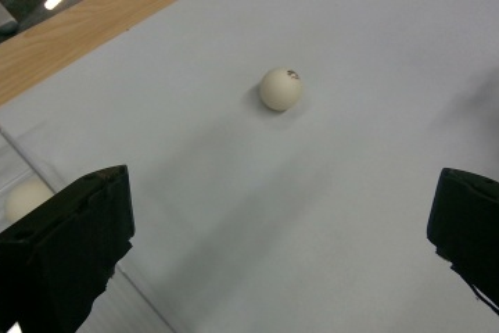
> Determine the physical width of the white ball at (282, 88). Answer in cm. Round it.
Looks like 4 centimetres.
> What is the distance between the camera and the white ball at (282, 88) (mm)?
Roughly 271 millimetres.
